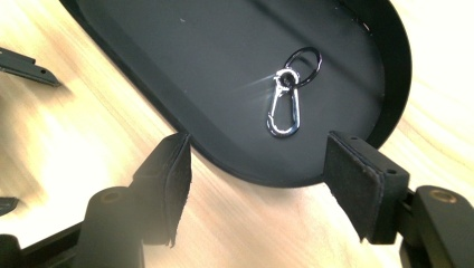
Question: What's the depth of the silver carabiner @ (282, 89) in this frame, in m? Tell me briefly.
Answer: Around 0.178 meters.

Question: How wide do my fingers need to spread to hold the silver carabiner @ (282, 89), in m? Tell me briefly.
Answer: Something like 0.018 meters.

Question: How long does the silver carabiner @ (282, 89) measure from end to end, in m? Tell me briefly.
Answer: Looks like 0.050 meters.

